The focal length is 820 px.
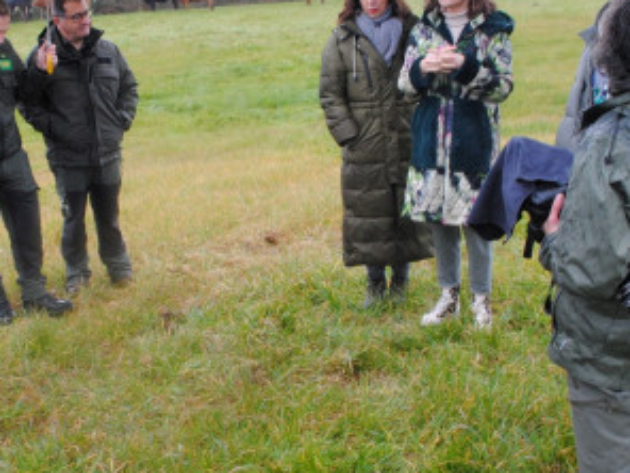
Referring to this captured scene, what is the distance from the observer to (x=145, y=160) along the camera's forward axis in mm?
11599

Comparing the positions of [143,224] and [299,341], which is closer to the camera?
[299,341]

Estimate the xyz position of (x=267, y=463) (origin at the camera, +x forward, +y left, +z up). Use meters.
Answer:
(3.21, 0.19, -0.88)

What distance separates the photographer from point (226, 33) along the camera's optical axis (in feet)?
81.0

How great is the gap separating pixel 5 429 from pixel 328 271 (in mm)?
2380

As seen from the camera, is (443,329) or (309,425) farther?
(443,329)

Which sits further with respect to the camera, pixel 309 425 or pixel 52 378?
pixel 52 378

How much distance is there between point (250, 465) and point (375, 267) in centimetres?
188

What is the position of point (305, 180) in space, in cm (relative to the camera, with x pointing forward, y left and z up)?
(882, 11, 61)

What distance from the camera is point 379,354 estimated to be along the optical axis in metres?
4.17

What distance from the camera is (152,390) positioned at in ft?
13.1

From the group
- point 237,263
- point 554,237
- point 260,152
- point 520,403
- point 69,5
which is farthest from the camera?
point 260,152

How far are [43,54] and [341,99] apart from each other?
1.93m

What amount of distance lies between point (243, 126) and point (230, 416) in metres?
10.5

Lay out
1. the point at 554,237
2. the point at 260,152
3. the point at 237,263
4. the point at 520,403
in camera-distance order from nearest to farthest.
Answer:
1. the point at 554,237
2. the point at 520,403
3. the point at 237,263
4. the point at 260,152

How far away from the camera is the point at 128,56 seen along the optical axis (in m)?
21.0

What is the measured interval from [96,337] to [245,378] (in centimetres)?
106

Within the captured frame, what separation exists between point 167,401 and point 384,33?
2287 mm

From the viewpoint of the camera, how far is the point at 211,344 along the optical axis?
451 centimetres

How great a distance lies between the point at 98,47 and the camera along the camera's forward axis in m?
5.38

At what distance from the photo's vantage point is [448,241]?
4.56m

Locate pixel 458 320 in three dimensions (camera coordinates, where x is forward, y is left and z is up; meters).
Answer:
(4.46, -0.75, -0.45)

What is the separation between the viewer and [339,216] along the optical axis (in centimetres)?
699
